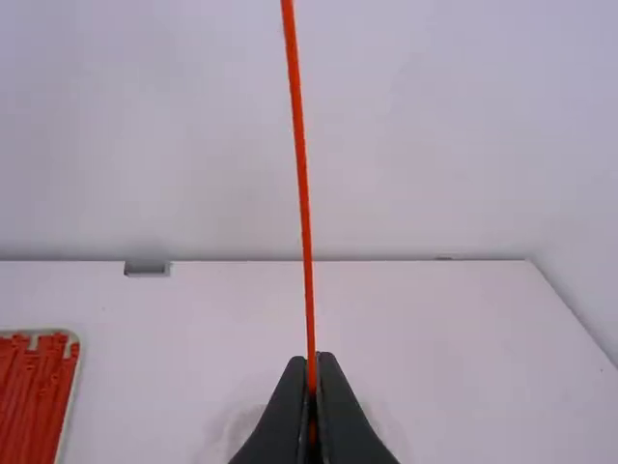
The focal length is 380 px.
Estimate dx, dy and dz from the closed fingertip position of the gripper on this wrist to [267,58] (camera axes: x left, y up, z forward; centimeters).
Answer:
(5.0, 24.3, 34.6)

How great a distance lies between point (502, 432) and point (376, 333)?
22.2cm

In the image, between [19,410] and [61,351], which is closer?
[19,410]

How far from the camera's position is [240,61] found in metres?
0.436

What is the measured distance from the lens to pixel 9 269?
0.526 metres

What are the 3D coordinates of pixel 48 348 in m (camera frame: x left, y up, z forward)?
(0.316, -0.135, 0.453)

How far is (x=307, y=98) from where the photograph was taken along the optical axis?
0.485m

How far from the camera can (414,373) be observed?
570 mm

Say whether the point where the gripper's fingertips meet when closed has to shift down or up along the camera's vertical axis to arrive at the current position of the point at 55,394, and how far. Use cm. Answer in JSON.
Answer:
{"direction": "down", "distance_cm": 14.2}

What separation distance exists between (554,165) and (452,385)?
431mm

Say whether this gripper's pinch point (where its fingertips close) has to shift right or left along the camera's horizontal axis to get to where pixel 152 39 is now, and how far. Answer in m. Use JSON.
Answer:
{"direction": "left", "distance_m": 0.169}

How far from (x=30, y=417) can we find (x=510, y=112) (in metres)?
0.732

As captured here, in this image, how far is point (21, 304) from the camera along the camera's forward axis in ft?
1.625

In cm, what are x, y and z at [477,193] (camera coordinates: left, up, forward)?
(-30.2, 7.7, 68.3)

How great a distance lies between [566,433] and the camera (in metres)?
0.561

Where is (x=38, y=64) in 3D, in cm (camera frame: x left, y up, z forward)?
(28.6, 18.1, 39.4)

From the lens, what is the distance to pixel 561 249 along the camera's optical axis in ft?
2.633

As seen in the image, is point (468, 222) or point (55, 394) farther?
point (468, 222)

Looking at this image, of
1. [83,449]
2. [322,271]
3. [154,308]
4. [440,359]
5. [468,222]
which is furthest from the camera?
[468,222]

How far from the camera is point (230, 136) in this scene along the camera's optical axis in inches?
19.69

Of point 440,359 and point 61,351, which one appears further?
point 440,359

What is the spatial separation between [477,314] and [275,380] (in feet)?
1.313

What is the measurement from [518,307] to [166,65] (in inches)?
28.56

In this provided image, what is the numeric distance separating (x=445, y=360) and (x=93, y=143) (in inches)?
23.34

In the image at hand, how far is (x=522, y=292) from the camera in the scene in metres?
0.770

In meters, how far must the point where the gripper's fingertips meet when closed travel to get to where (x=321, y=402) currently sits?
0.025

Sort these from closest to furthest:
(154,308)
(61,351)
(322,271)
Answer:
(61,351) < (154,308) < (322,271)
